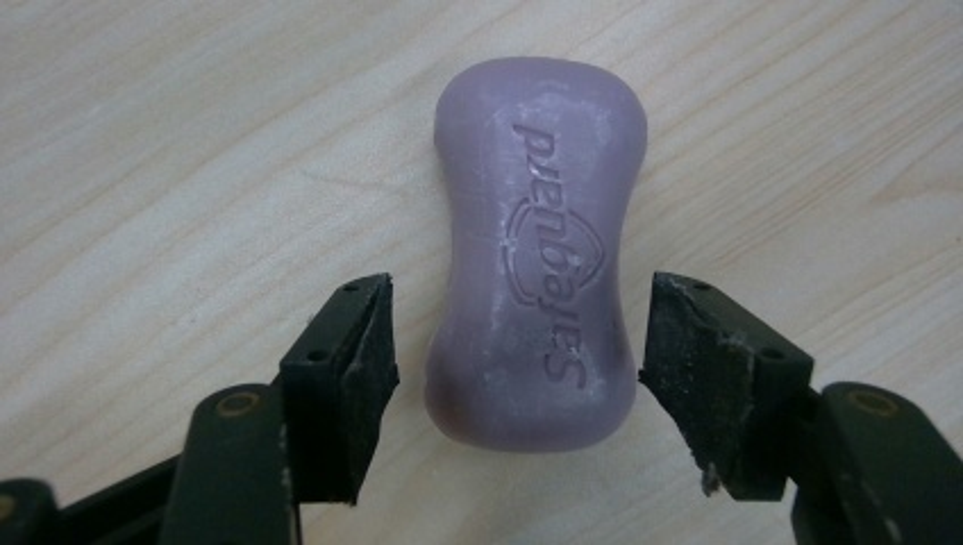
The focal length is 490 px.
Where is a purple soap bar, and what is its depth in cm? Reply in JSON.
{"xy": [539, 119], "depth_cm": 10.6}
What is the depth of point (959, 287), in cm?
15.0
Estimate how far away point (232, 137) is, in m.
0.129
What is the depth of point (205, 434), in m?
0.061
